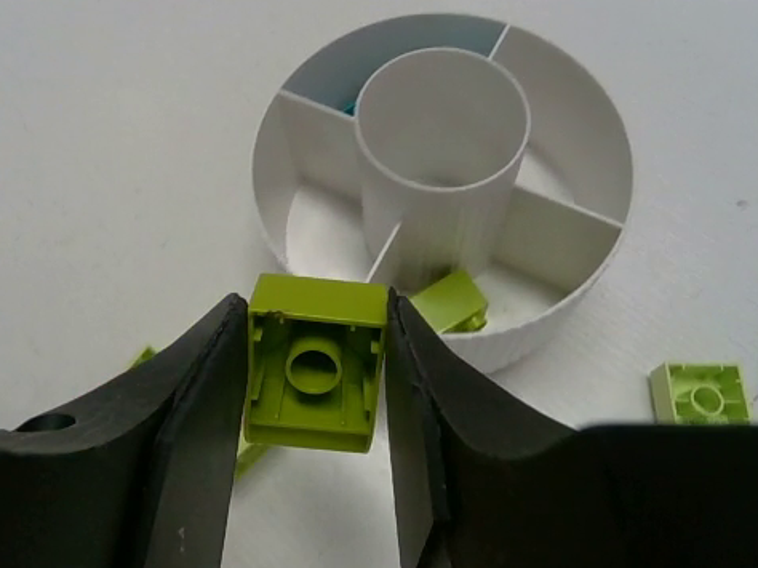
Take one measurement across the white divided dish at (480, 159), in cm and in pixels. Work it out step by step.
Actual size: about 14.7 cm
Opposite edges: (283, 87), (612, 256)
Size in pixels = sqrt((612 - 283)^2 + (256 - 87)^2) = 370 px
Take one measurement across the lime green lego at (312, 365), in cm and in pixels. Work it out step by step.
Actual size: about 4.0 cm
Opposite edges: (306, 447), (320, 280)
Size in pixels = sqrt((320 - 306)^2 + (447 - 280)^2) = 168 px
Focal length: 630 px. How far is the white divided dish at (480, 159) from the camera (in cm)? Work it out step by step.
Depth = focal length * actual size / size in pixels = 630 * 14.7 / 370 = 25.0 cm
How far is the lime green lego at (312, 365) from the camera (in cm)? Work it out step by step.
Depth = focal length * actual size / size in pixels = 630 * 4.0 / 168 = 15.0 cm
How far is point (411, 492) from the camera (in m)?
0.091
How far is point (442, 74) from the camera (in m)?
0.239
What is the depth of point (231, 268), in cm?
33.3
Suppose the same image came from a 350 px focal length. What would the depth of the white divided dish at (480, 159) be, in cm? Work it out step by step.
Depth = focal length * actual size / size in pixels = 350 * 14.7 / 370 = 13.9 cm
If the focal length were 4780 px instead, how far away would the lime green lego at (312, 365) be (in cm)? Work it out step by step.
Depth = focal length * actual size / size in pixels = 4780 * 4.0 / 168 = 113.8 cm
